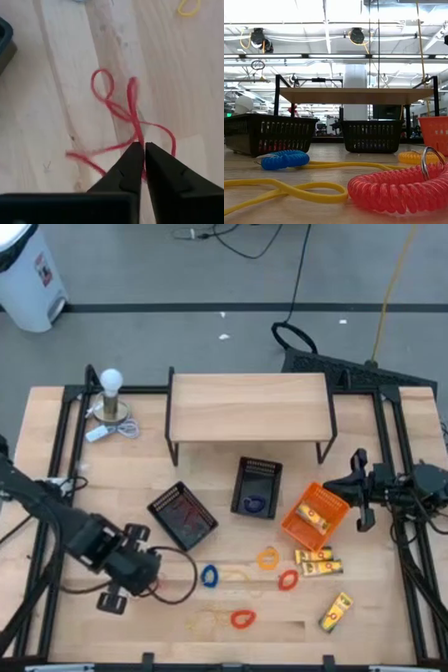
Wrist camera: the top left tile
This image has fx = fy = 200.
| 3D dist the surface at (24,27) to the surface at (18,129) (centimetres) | 10.3 |
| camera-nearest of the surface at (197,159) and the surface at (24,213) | surface at (24,213) |
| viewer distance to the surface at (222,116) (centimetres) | 22.6 |
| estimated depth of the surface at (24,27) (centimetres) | 20.3 |
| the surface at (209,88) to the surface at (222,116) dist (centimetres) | 3.7 |
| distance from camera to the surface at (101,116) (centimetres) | 21.9 |
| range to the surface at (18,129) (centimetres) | 21.5 |
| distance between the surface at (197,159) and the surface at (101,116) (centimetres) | 12.3 |
